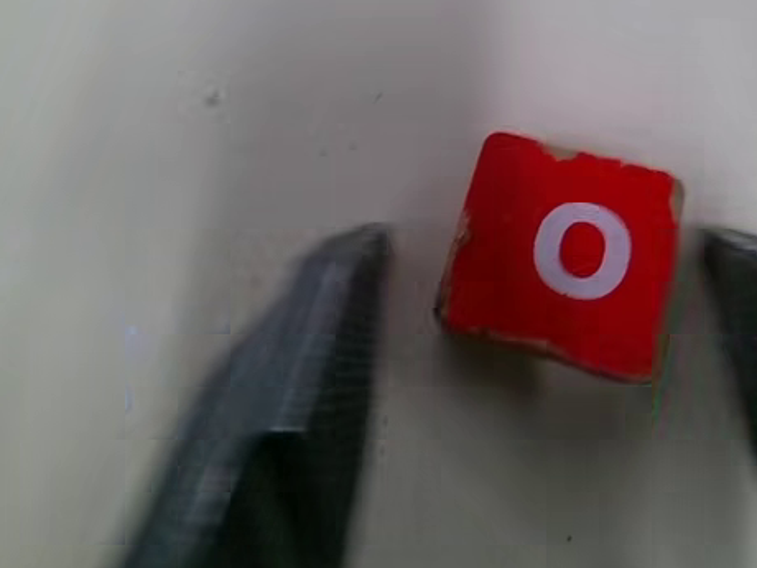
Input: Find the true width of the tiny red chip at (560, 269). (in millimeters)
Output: 31 millimeters, roughly.
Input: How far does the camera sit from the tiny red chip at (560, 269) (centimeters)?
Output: Approximately 9.3 centimeters.
